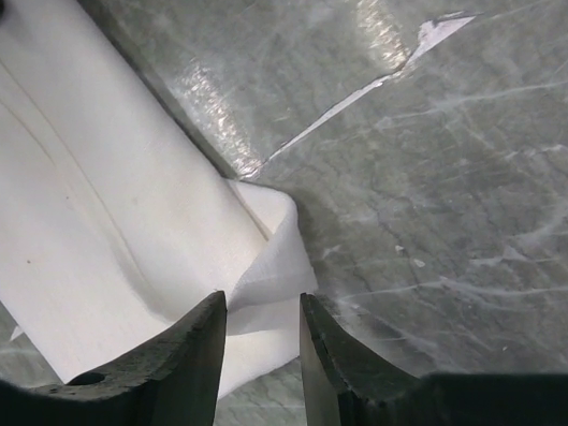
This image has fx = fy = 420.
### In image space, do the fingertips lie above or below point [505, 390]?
Above.

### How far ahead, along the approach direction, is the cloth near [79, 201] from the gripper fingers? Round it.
9 centimeters.

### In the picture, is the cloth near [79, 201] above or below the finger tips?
Above.

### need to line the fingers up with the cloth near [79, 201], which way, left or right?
Left.

